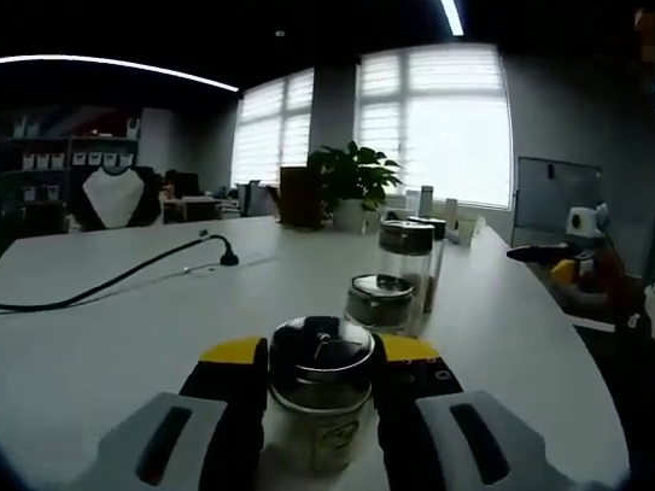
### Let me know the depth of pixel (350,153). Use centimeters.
It's roughly 99.7cm from the lens.

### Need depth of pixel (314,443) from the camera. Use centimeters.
Somewhere near 8.6cm.

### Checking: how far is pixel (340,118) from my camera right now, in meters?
Roughly 2.614m.

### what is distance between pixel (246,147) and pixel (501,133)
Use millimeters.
approx 3414mm

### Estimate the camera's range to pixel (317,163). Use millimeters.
I'd say 996mm.

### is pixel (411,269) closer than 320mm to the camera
Yes.

